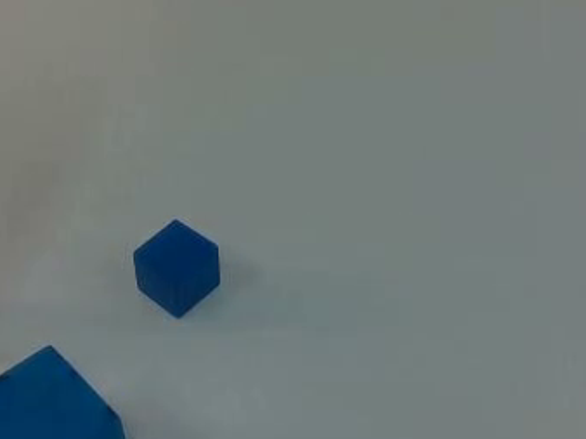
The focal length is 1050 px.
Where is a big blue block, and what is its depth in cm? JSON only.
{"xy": [37, 436], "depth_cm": 39.7}
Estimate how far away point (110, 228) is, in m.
0.535
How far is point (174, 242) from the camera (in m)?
0.489
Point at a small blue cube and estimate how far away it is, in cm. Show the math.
Location: (175, 262)
Opposite edges: (153, 237), (203, 297)
Span in the image = √((203 − 153)² + (297 − 237)²) = 78 px
Real span ≈ 3.7 cm
Distance = focal length × real span ÷ span in the image = 1050 × 3.7 ÷ 78 = 49.8 cm
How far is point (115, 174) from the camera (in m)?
0.562
